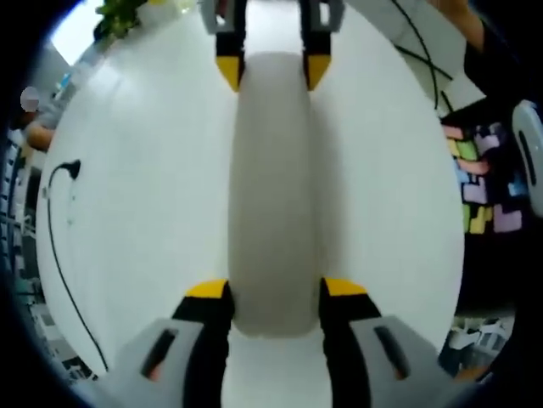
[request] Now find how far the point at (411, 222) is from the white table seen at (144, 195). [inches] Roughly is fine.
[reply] 10 inches
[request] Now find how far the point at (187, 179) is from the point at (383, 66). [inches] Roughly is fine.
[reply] 12 inches
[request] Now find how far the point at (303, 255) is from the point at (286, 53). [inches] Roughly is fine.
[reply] 7 inches
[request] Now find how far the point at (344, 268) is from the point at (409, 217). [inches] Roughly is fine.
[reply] 3 inches
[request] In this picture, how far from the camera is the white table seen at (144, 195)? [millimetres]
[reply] 141 millimetres
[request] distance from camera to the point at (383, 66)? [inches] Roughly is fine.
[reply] 7 inches
